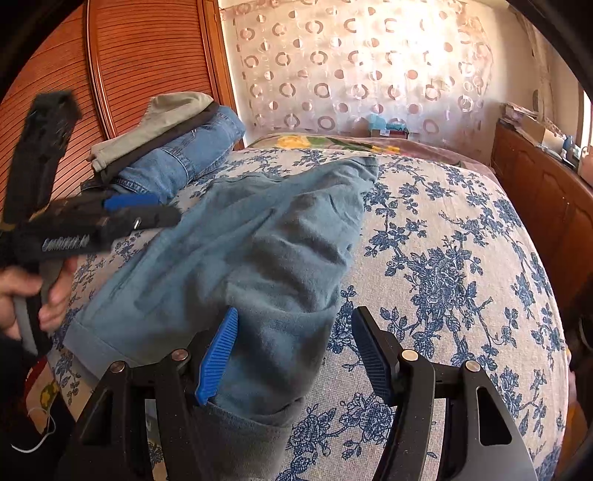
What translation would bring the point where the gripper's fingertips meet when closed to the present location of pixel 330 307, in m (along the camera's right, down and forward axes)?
(0.020, -0.004, 0.000)

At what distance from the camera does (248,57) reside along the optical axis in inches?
60.58

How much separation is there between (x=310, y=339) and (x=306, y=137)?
133.7cm

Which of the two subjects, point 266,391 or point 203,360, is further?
point 266,391

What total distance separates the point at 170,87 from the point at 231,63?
1363 mm

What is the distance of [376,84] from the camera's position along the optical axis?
1.441m

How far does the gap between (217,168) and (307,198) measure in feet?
0.766

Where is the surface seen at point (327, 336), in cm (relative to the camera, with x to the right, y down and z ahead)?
(1.8, 4.6, 11.7)

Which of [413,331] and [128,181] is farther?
[128,181]

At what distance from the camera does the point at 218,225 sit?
0.660ft

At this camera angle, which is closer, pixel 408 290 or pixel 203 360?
pixel 203 360

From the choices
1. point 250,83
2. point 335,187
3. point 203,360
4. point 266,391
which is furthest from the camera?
point 250,83

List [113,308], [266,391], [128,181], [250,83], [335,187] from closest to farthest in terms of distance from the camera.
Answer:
[266,391] < [113,308] < [335,187] < [128,181] < [250,83]

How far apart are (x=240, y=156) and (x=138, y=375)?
401 millimetres

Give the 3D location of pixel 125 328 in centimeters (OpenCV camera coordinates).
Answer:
(-13.0, 5.9, 13.3)

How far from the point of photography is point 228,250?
176 mm

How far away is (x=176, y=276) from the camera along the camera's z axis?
16.3cm

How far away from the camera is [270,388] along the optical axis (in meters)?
0.099

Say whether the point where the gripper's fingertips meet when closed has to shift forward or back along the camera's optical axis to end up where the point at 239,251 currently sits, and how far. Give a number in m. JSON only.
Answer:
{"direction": "forward", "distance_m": 0.044}

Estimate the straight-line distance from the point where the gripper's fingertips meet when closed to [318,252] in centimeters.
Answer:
4.7

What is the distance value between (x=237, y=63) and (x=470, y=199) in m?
2.359

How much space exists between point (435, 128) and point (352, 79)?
0.807 m

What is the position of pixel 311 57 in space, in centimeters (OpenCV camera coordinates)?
(14.1, -165.0, 142.0)

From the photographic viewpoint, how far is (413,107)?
1441 mm

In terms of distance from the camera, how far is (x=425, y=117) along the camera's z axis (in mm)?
1448

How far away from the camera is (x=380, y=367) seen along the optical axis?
0.074m

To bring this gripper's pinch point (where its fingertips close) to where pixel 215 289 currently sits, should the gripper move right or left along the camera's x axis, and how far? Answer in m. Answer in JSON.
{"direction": "left", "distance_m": 0.055}
